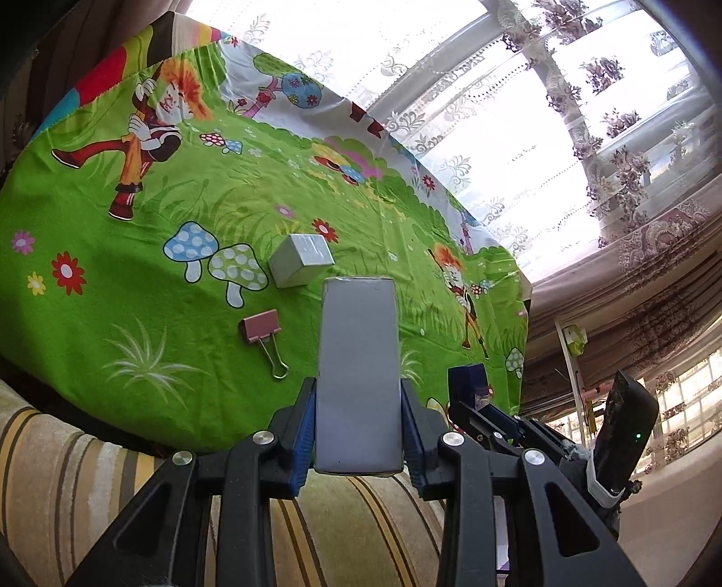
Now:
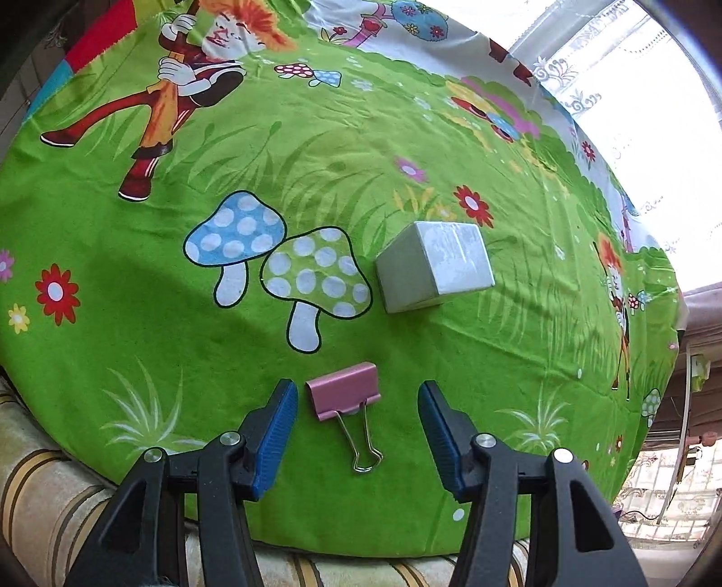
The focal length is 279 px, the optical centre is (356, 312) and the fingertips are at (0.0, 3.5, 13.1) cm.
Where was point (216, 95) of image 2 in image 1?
[165, 153]
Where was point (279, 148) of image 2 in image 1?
[209, 197]
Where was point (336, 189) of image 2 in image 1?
[243, 223]
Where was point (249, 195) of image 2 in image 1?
[196, 224]
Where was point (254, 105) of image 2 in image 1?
[190, 165]
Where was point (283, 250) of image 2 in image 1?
[218, 255]
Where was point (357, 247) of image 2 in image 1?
[257, 254]
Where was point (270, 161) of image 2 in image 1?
[206, 205]
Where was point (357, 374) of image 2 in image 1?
[267, 313]
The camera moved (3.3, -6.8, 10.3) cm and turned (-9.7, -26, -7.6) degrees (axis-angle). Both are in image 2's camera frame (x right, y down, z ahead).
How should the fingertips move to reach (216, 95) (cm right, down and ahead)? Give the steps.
Match in image 1: (165, 153)
Lens distortion: too large to triangulate
Depth ≈ 14.6 cm
Right of the camera ≈ -10.8 cm
Down from the camera ≈ -16.8 cm
From the fingertips = (right, down, depth) - fingertips = (-10.8, -16.8, 14.6) - (0.0, 3.5, 13.1) = (-10.8, -20.3, 1.5) cm
Between the fingers? no
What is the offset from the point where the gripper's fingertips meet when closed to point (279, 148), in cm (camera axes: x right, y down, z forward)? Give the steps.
Match in image 1: (209, 197)
Lens distortion: too large to triangulate
Depth ≈ 15.1 cm
Right of the camera ≈ -4.9 cm
Down from the camera ≈ -10.5 cm
From the fingertips = (right, down, depth) - fingertips = (-4.9, -10.5, 15.1) - (0.0, 3.5, 13.1) = (-4.9, -14.0, 2.0) cm
Between the fingers? no
